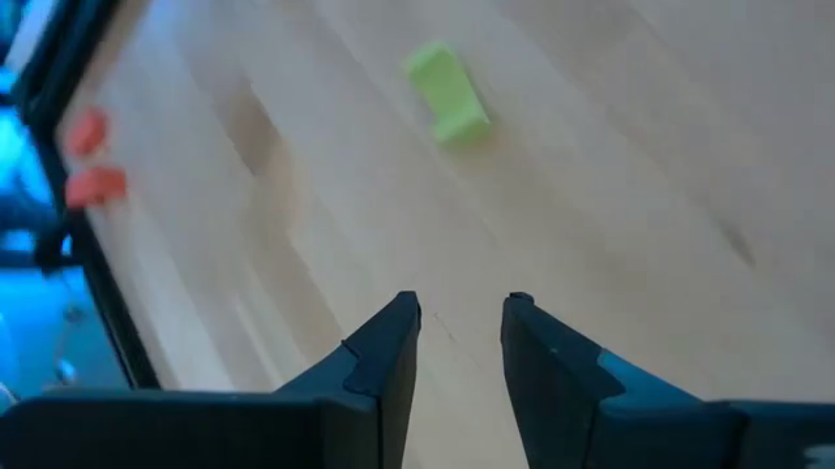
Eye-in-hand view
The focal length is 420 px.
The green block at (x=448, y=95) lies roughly 8 in from the fingertips.
